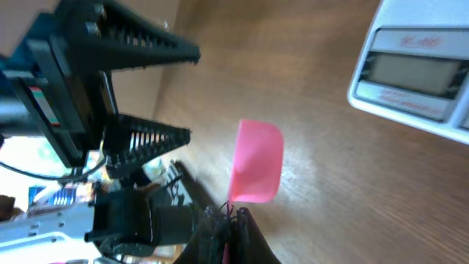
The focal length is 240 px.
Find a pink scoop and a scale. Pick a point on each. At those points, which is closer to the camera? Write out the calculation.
Pink scoop: pixel (256, 171), depth ~ 10.1 cm
Scale: pixel (409, 84), depth ~ 16.3 cm
Compare the depths: 10.1 < 16.3
Closer to the camera: pink scoop
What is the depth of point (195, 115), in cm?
53.1
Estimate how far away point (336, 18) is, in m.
0.244
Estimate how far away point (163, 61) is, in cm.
14.6
